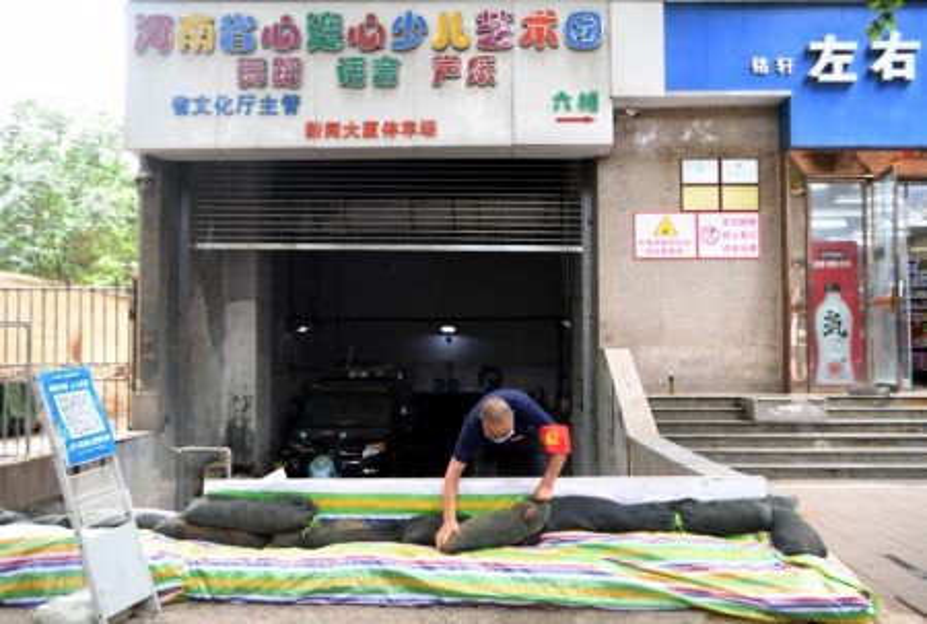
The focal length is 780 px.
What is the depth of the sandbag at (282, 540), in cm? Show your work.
Edges: (266, 544), (302, 538)
Real size ≈ 23.9 cm
Size in the image = √((302 − 266)² + (544 − 538)²) = 36 px
Distance = focal length × real size ÷ size in the image = 780 × 23.9 ÷ 36 = 517.8 cm
